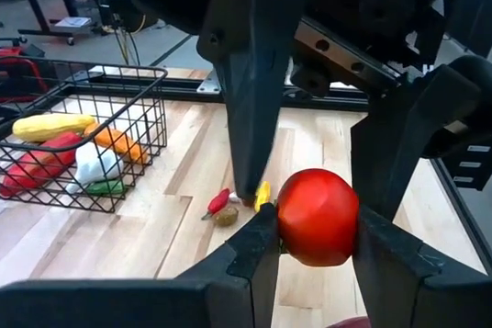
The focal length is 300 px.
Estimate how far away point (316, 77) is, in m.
0.160
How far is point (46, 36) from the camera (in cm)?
332.8
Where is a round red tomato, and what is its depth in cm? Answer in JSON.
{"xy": [318, 218], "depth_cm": 9.2}
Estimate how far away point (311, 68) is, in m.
0.157
